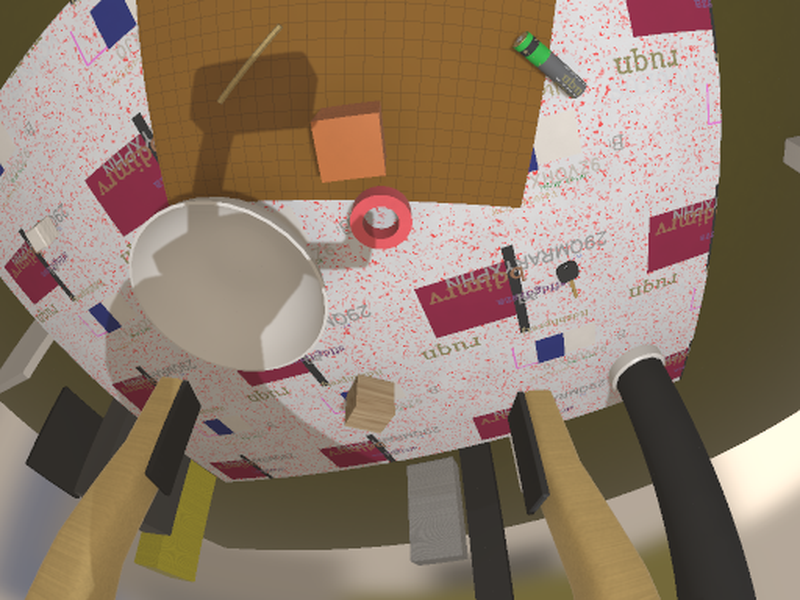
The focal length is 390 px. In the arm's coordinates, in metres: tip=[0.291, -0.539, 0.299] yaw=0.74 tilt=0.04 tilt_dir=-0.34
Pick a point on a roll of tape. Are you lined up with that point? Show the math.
Roll of tape: pixel (374, 233)
Going straight down, the gripper lands at: (374, 140)
Error right in the image ≈ -0.002 m
Error up in the image ≈ -0.097 m
Image right, in the arm's axes = (cos(yaw), sin(yaw)) = (cos(0.74), sin(0.74)) = (0.738, 0.674)
Image up, in the arm's axes = (-sin(yaw), cos(yaw)) = (-0.674, 0.738)
Move = error right * image right + error up * image up = -0.002 * (0.738, 0.674) + (-0.097) * (-0.674, 0.738) = (0.064, -0.073) m
New position = tip + move = (0.291, -0.539) + (0.064, -0.073) = (0.355, -0.612) m
Length of the move = sqrt(0.064^2 + (-0.073)^2) = 0.097 m
Lined up (within 0.02 m)? 0.097 >= 0.02, so no
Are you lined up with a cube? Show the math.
Cube: pixel (350, 141)
Going straight down, the gripper lands at: (374, 140)
Error right in the image ≈ -0.017 m
Error up in the image ≈ -0.001 m
Image right, in the arm's axes = (cos(yaw), sin(yaw)) = (cos(0.74), sin(0.74)) = (0.738, 0.674)
Image up, in the arm's axes = (-sin(yaw), cos(yaw)) = (-0.674, 0.738)
Move = error right * image right + error up * image up = -0.017 * (0.738, 0.674) + (-0.001) * (-0.674, 0.738) = (-0.012, -0.012) m
New position = tip + move = (0.291, -0.539) + (-0.012, -0.012) = (0.279, -0.551) m
Length of the move = sqrt((-0.012)^2 + (-0.012)^2) = 0.017 m
Lined up (within 0.02 m)? 0.017 < 0.02, so yes
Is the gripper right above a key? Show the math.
Key: pixel (569, 274)
Going straight down, the gripper lands at: (374, 140)
Error right in the image ≈ 0.205 m
Error up in the image ≈ -0.144 m
Image right, in the arm's axes = (cos(yaw), sin(yaw)) = (cos(0.74), sin(0.74)) = (0.738, 0.674)
Image up, in the arm's axes = (-sin(yaw), cos(yaw)) = (-0.674, 0.738)
Move = error right * image right + error up * image up = 0.205 * (0.738, 0.674) + (-0.144) * (-0.674, 0.738) = (0.248, 0.032) m
New position = tip + move = (0.291, -0.539) + (0.248, 0.032) = (0.539, -0.507) m
Length of the move = sqrt(0.248^2 + 0.032^2) = 0.250 m
Lined up (within 0.02 m)? 0.250 >= 0.02, so no
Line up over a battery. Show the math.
Battery: pixel (550, 64)
Going straight down, the gripper lands at: (374, 140)
Error right in the image ≈ 0.129 m
Error up in the image ≈ 0.065 m
Image right, in the arm's axes = (cos(yaw), sin(yaw)) = (cos(0.74), sin(0.74)) = (0.738, 0.674)
Image up, in the arm's axes = (-sin(yaw), cos(yaw)) = (-0.674, 0.738)
Move = error right * image right + error up * image up = 0.129 * (0.738, 0.674) + 0.065 * (-0.674, 0.738) = (0.051, 0.135) m
New position = tip + move = (0.291, -0.539) + (0.051, 0.135) = (0.342, -0.404) m
Length of the move = sqrt(0.051^2 + 0.135^2) = 0.144 m
Lined up before the move (within 0.02 m)? 0.144 >= 0.02, so no
